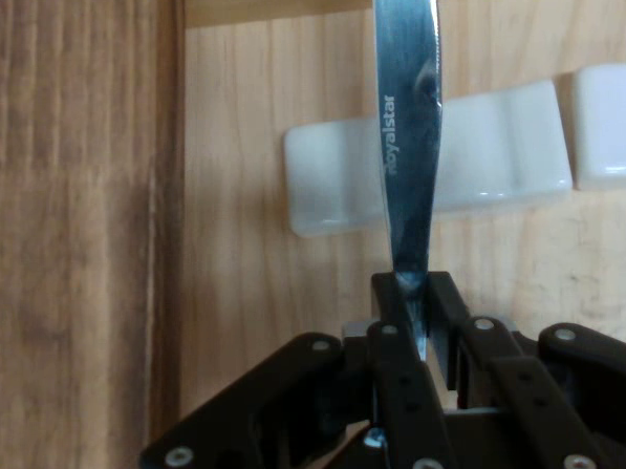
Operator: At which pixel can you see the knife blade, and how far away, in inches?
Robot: (407, 143), 7.1 inches
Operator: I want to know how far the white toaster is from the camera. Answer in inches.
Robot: This photo doesn't show any white toaster.
